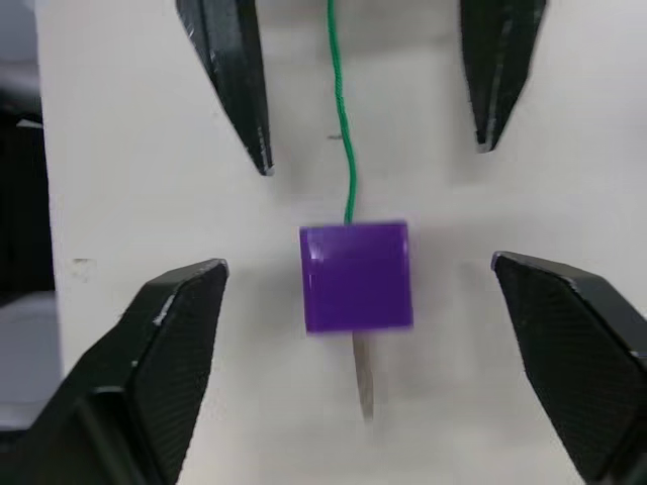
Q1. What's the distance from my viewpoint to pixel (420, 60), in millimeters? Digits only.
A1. 132

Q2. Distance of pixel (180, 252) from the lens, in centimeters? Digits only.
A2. 12.8

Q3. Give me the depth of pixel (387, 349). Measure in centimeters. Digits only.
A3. 12.1

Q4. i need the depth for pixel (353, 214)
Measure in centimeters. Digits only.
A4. 12.8

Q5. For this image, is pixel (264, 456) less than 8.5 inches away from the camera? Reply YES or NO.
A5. YES

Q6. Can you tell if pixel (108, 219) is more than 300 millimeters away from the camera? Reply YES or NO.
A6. NO

